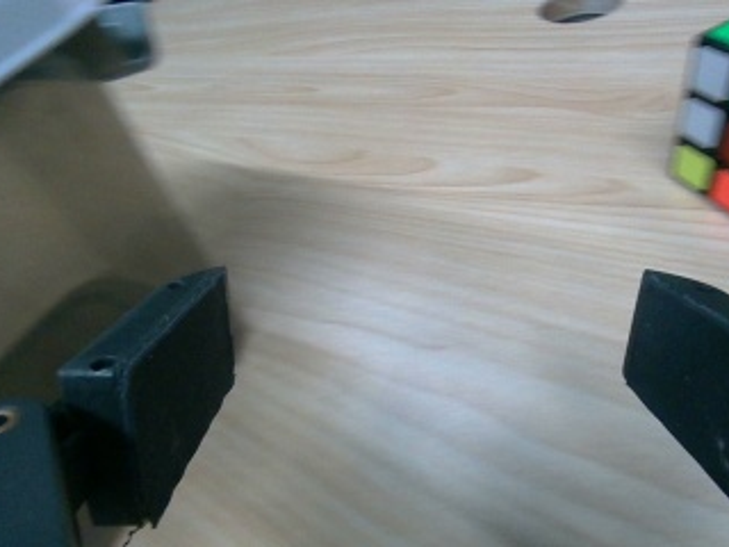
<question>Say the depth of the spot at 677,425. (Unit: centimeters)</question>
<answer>Approximately 8.2 centimeters.</answer>
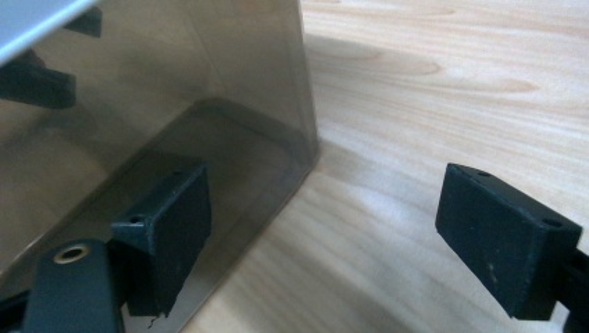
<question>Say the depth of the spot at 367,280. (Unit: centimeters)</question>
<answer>Approximately 12.7 centimeters.</answer>
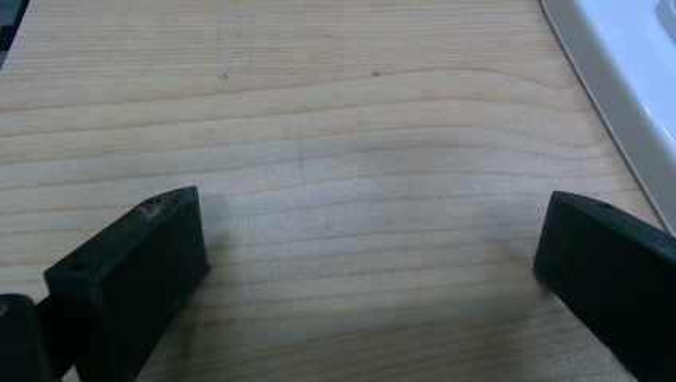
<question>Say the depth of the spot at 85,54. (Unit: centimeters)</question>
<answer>Approximately 12.7 centimeters.</answer>
